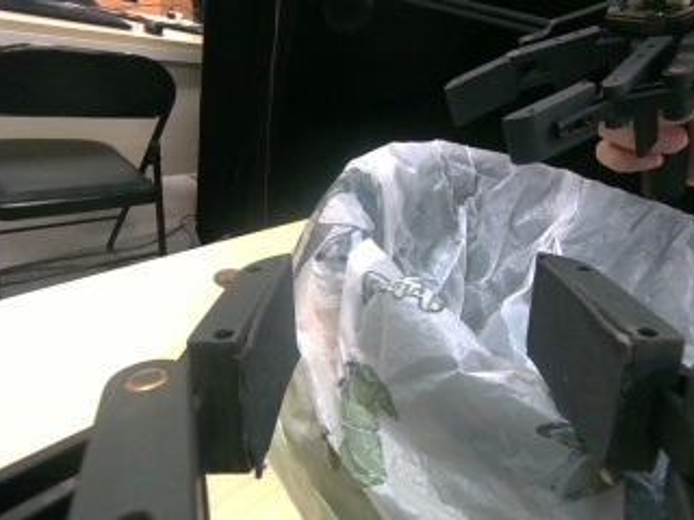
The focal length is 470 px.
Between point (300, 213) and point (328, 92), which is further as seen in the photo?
point (300, 213)

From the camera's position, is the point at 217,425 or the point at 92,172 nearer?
the point at 217,425

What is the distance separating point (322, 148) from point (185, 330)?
1.223 metres

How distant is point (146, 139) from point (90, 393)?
4.532ft

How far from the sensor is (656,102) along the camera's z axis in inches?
7.44

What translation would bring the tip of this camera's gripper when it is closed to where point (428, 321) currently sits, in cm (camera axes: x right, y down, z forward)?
(0.1, 0.6, -1.6)

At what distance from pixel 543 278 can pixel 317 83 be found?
159.8cm

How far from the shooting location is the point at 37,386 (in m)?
0.388

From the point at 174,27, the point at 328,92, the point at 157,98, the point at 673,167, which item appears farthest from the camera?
the point at 174,27

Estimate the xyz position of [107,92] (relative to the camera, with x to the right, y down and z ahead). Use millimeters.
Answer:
(-555, -390, 1106)

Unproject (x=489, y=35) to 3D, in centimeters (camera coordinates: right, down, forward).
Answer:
(36.4, -57.5, 118.0)

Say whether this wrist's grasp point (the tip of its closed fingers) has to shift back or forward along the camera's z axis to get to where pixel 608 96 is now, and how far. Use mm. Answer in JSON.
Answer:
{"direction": "forward", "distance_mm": 81}

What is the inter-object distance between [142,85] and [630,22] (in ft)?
3.768

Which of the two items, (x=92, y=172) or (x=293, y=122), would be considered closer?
(x=92, y=172)

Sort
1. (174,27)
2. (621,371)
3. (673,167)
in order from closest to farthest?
(621,371) → (673,167) → (174,27)

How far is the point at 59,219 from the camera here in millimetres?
1607

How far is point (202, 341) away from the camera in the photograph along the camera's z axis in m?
0.072

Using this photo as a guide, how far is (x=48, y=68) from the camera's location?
989mm

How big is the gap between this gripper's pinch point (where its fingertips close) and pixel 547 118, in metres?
0.125

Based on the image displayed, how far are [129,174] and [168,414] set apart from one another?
1408 mm

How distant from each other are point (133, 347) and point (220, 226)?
1302 millimetres

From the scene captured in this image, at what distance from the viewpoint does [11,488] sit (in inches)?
2.29

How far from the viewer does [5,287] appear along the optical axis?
142.7 centimetres

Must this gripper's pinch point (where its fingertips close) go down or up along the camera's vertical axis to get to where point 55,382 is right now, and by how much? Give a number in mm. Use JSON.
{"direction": "down", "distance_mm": 95}

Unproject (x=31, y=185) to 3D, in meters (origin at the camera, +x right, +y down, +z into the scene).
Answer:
(-0.748, -0.178, 1.140)

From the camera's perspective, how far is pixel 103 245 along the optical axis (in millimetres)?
1704

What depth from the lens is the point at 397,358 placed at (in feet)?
0.316
